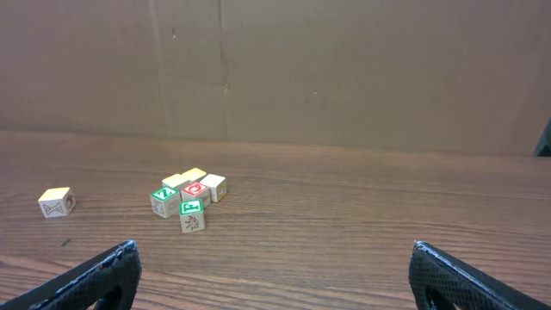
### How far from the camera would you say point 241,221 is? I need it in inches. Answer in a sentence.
Relative to the camera, point 241,221 sits at a depth of 15.5 inches.

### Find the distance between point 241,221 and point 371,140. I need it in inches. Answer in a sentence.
In the real scene, point 241,221 and point 371,140 are separated by 14.3 inches, point to point.

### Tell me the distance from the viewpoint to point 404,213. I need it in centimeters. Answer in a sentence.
Looking through the camera, point 404,213 is about 41.4 centimeters away.

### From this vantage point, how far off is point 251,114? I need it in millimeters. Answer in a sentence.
The estimated depth of point 251,114 from the camera is 619 millimeters.

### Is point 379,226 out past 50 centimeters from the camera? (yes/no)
No.

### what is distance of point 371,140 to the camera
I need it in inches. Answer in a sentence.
From where the picture was taken, point 371,140 is about 24.2 inches away.

